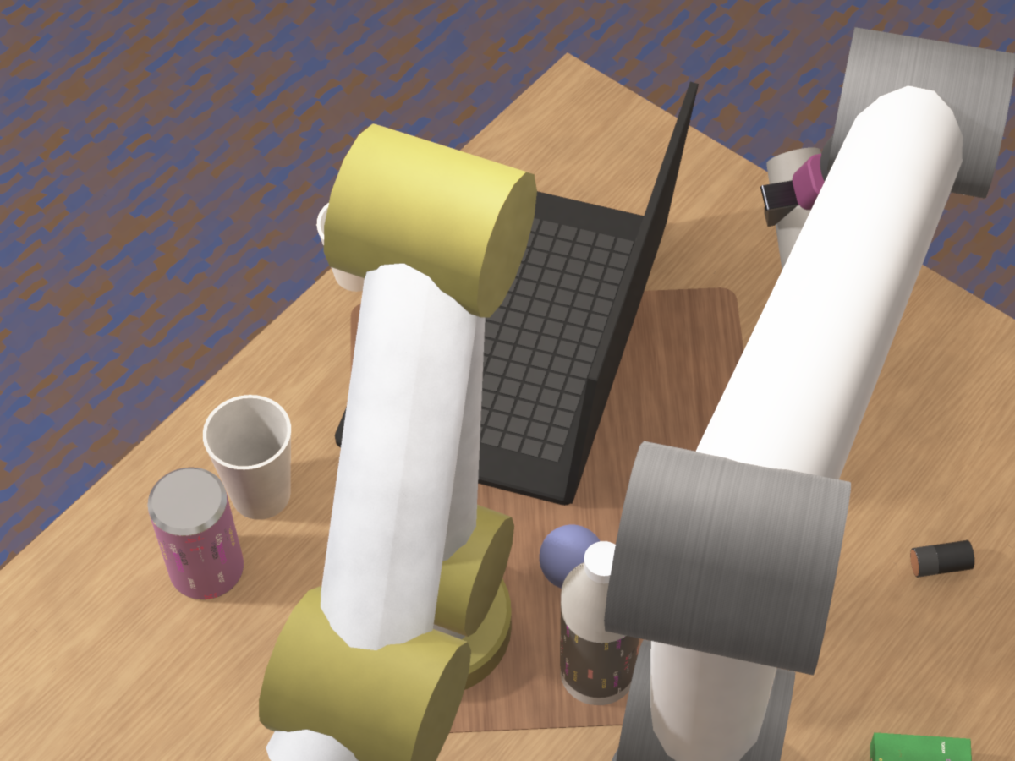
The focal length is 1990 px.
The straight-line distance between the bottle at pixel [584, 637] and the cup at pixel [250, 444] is thirty-eight centimetres.
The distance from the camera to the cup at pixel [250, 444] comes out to one hundred seventy-eight centimetres.
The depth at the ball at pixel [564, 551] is one hundred seventy centimetres.
